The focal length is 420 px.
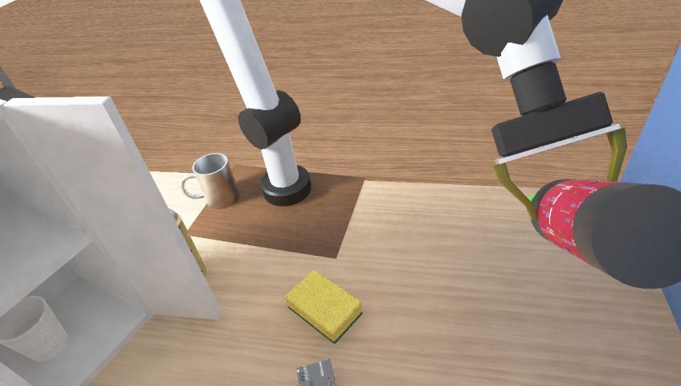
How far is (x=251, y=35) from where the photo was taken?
67.4 centimetres

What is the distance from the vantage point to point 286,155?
0.786 m

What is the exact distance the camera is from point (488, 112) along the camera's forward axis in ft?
7.092

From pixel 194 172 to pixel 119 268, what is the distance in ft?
0.828

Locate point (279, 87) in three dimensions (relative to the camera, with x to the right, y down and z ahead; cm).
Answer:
(-37.9, -65.2, 260.6)

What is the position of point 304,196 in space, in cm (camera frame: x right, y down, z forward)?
(-7.1, 0.7, 84.2)

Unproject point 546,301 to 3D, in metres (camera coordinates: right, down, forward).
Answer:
(0.306, 0.161, 0.627)

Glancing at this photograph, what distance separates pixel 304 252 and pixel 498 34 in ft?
1.532

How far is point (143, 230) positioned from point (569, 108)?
0.510 meters

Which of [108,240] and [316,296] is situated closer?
[108,240]

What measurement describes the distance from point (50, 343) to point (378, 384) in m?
0.476

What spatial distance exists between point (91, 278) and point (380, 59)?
2.382m

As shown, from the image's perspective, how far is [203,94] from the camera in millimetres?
2639

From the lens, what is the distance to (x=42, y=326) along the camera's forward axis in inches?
23.26

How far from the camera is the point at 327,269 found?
28.05 inches

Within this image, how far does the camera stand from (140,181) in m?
0.470

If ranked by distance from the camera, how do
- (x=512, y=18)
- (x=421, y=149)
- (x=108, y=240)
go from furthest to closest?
(x=421, y=149)
(x=108, y=240)
(x=512, y=18)

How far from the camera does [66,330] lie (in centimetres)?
66.2

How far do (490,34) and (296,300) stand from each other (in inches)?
17.40

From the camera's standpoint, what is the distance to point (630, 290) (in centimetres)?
62.5

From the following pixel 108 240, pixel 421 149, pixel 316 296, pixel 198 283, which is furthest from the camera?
pixel 421 149

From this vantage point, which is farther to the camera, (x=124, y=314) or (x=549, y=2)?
(x=124, y=314)

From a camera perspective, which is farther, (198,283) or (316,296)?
(316,296)
